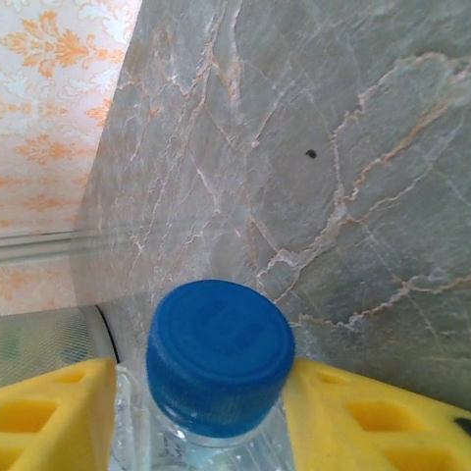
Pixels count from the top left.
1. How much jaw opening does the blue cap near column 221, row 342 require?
0.030 metres
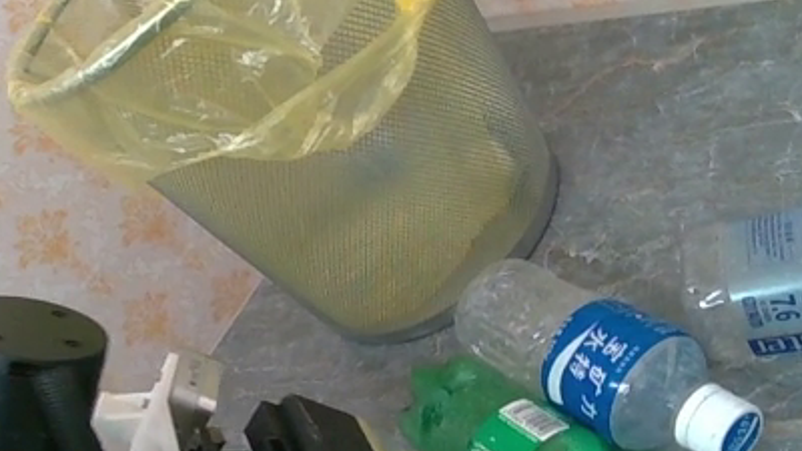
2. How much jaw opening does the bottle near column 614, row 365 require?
0.057 metres
